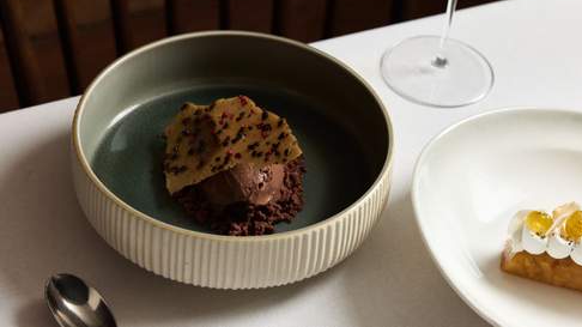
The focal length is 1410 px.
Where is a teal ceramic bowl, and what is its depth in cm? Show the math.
Position in the image: (201, 79)
Endpoints: (72, 149), (390, 163)
Span in the image = √((390 − 72)² + (163 − 149)²) = 318 px
Physical span ≈ 19.4 cm
Distance from the camera = focal length × physical span / span in the image = 1410 × 19.4 / 318 = 86.0 cm
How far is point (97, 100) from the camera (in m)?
0.85
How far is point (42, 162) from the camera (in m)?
0.87
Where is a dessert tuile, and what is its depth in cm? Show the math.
Position in the image: (224, 140)
Endpoints: (165, 151), (289, 127)
Span in the image = √((289 − 165)² + (151 − 127)²) = 126 px
Physical span ≈ 7.3 cm
Distance from the camera = focal length × physical span / span in the image = 1410 × 7.3 / 126 = 81.7 cm
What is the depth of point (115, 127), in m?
0.87
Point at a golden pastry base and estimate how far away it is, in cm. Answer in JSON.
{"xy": [577, 277], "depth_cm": 81.3}
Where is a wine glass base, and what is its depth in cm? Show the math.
Position in the image: (437, 78)
Endpoints: (381, 64), (492, 80)
Span in the image = √((492 − 381)² + (80 − 64)²) = 112 px
Physical span ≈ 7.9 cm
Distance from the camera = focal length × physical span / span in the image = 1410 × 7.9 / 112 = 99.5 cm
